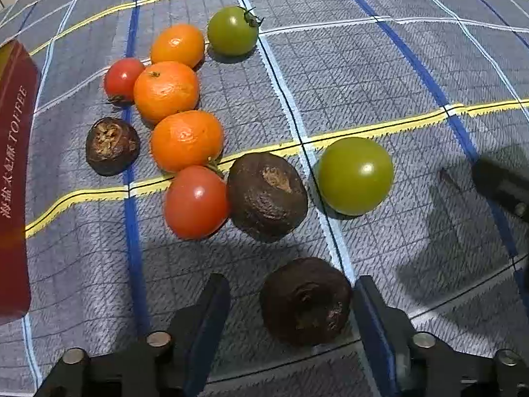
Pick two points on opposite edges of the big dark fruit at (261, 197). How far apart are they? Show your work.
Real span ~ 3.5 cm
Opposite edges: (228, 199), (307, 195)
Apparent span = sqrt((307 - 228)**2 + (199 - 195)**2) = 79 px
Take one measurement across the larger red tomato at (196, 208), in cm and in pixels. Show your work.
Real span ~ 3.4 cm
Opposite edges: (196, 165), (196, 240)
Apparent span = 240 - 165 = 75 px
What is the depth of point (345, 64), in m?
0.192
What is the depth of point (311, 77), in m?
0.186
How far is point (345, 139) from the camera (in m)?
0.136
